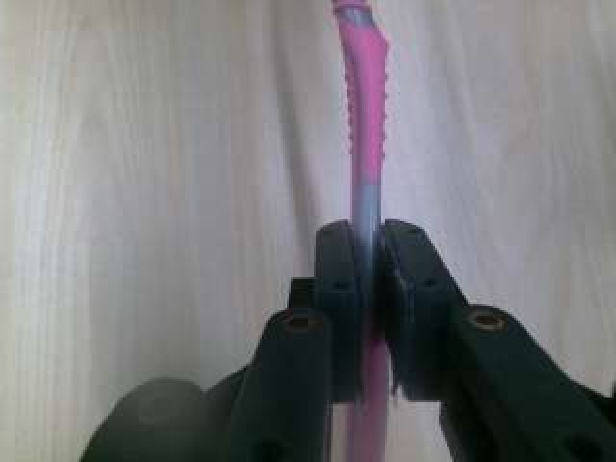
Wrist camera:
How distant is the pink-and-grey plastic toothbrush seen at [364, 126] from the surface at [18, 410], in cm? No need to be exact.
About 16 cm.

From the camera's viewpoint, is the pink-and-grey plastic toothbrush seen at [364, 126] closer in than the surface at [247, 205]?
Yes

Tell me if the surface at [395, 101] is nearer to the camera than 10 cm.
No

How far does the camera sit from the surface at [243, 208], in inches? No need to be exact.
Estimated at 7 in.

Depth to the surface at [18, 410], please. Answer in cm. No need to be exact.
I'd say 16 cm.

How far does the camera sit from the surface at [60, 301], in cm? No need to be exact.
Somewhere near 16 cm.

